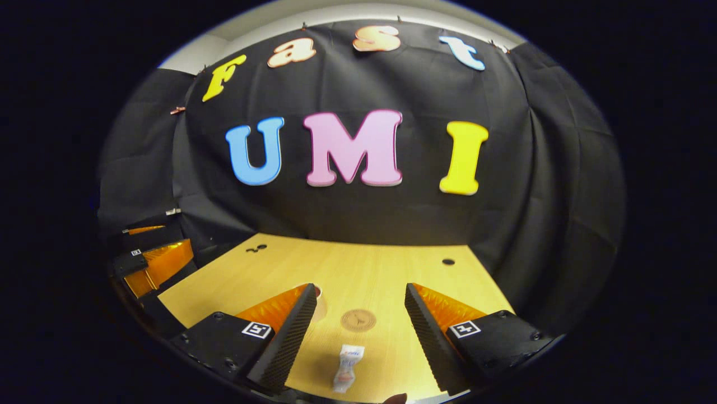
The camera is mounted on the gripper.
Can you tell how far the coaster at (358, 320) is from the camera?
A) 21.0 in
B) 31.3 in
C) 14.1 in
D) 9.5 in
C) 14.1 in
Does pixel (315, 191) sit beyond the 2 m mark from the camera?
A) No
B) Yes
A) No
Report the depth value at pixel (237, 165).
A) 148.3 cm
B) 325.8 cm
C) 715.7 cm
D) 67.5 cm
D) 67.5 cm
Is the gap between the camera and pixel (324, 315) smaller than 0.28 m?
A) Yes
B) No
B) No
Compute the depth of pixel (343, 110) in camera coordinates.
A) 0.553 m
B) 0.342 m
A) 0.553 m
